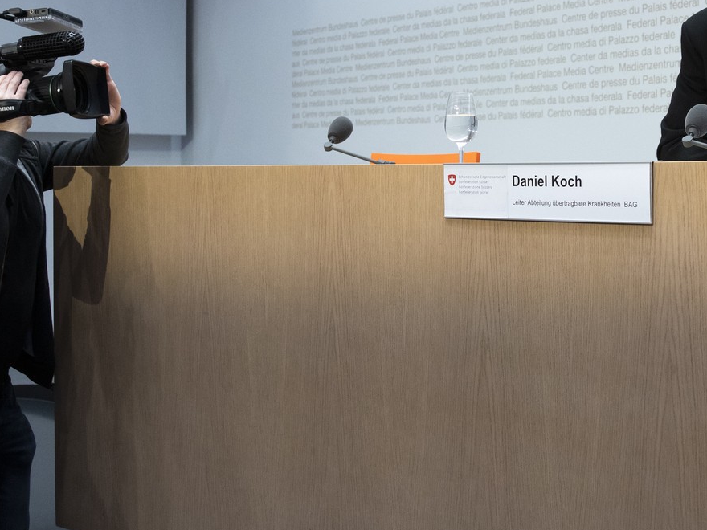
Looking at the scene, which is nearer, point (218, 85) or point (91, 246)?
point (91, 246)

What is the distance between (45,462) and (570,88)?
281 centimetres

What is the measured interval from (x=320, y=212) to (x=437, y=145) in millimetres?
3343

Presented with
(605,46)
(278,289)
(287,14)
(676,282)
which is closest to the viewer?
(676,282)

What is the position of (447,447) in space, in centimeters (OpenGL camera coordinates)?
(19, -36, -207)

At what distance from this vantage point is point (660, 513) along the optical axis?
1.80 m

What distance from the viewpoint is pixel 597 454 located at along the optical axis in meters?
1.86

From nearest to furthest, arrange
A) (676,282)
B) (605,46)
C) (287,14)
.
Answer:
(676,282) → (605,46) → (287,14)

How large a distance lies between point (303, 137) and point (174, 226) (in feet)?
12.1

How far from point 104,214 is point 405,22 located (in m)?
3.22

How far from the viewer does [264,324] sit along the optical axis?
7.72 ft

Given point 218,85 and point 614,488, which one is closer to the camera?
point 614,488

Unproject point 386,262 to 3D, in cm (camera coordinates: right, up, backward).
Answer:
(7, 1, -214)

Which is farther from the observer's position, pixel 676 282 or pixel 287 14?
pixel 287 14

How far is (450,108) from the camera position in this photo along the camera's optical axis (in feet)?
7.90

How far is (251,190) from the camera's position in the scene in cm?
235

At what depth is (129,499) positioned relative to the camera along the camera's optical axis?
8.75 ft

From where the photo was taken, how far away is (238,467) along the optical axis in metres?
2.42

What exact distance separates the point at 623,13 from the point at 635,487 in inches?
128

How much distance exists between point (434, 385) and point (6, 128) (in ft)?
3.83

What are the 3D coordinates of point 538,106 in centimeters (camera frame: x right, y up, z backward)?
(87, 75, -494)

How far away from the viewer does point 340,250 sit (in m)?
2.21

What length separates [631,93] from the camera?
4.60 m
